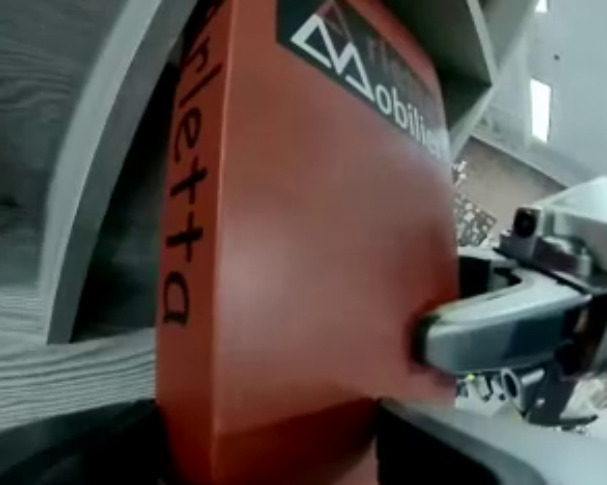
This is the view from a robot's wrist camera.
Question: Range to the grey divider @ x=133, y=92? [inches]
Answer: 3.4 in.

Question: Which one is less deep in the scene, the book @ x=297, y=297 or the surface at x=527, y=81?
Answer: The book @ x=297, y=297.

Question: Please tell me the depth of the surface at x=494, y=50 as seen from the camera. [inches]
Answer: 9.9 in.

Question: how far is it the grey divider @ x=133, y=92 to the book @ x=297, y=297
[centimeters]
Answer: 8.1 cm.

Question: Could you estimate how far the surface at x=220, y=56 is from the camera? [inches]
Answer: 2.8 in.

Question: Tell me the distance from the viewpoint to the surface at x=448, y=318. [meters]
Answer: 0.126 m.

